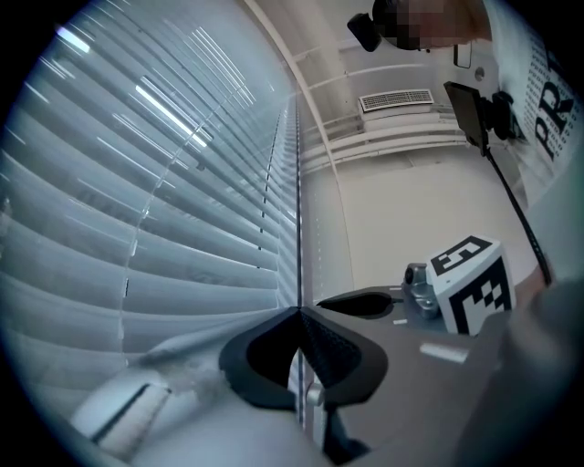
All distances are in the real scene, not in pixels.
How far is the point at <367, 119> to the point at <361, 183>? Looks like 2.9 feet.
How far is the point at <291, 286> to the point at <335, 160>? Looks like 6.6 feet.
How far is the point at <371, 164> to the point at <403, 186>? Looks like 2.1 feet.
